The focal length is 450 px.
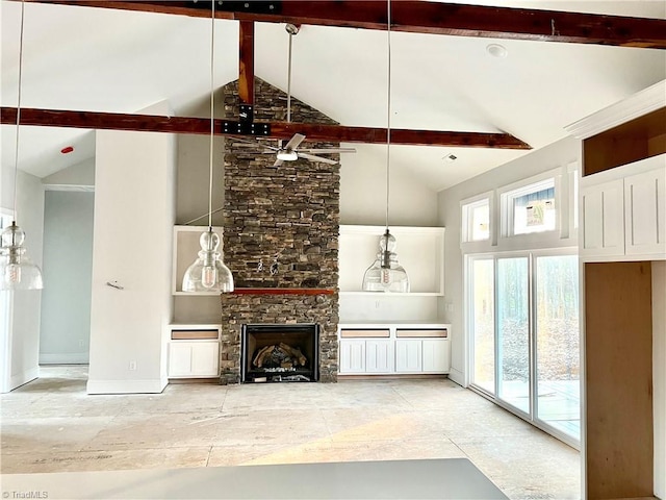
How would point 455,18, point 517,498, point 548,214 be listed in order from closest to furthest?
point 455,18
point 517,498
point 548,214

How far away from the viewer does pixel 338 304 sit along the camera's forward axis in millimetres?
7141

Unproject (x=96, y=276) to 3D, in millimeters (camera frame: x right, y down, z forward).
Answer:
(-3198, 358, 6102)

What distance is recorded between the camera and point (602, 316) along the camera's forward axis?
331 centimetres

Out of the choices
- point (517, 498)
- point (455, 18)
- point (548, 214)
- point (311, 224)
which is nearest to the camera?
point (455, 18)

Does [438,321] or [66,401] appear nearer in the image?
[66,401]

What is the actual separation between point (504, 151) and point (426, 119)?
3.39 feet

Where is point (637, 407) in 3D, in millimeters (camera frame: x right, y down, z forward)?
(2196, 1138, 3260)

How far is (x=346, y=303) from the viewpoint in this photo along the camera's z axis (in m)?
7.51

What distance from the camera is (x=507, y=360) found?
5.63 m

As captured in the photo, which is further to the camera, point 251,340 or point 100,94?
point 251,340

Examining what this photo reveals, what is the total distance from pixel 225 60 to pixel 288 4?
4095 mm

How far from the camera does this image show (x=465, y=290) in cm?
668

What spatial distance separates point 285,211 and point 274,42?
2.39 meters

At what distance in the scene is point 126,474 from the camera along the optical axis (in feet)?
5.14

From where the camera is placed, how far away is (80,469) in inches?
145

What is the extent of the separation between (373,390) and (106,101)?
17.0 feet

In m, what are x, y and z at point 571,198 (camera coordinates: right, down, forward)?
(2.34, -0.51, 4.43)

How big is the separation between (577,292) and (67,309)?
8035 mm

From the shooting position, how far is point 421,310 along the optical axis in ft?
25.2

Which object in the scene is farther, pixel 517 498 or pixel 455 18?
pixel 517 498

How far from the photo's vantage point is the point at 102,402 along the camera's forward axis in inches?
222

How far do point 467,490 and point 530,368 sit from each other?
3.97 metres
